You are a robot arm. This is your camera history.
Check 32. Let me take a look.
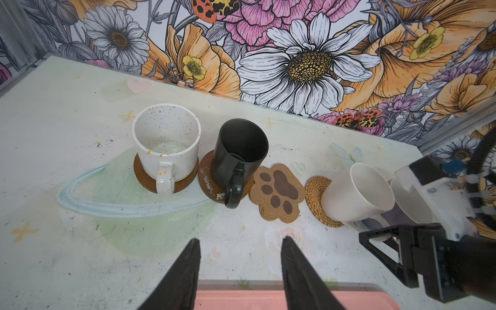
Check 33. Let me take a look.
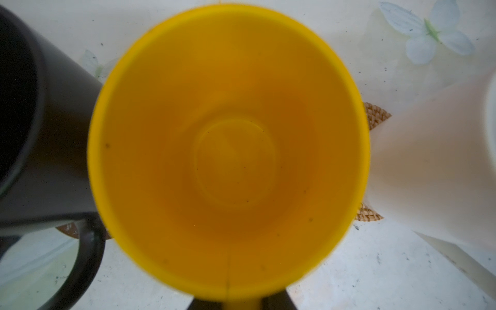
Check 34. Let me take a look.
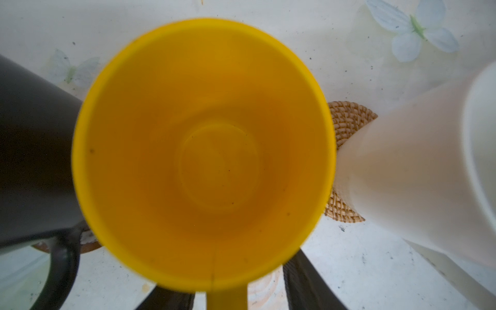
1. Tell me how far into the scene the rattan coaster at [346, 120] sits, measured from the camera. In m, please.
0.170
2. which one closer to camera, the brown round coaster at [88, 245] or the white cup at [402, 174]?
white cup
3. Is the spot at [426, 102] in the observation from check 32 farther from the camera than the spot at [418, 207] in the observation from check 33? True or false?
true
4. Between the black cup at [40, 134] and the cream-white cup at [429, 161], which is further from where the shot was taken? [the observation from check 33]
cream-white cup
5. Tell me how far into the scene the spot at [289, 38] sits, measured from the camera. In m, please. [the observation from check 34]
0.186
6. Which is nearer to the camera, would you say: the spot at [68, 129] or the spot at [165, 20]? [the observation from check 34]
spot at [68, 129]
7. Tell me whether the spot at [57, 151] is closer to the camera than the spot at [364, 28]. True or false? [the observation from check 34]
true
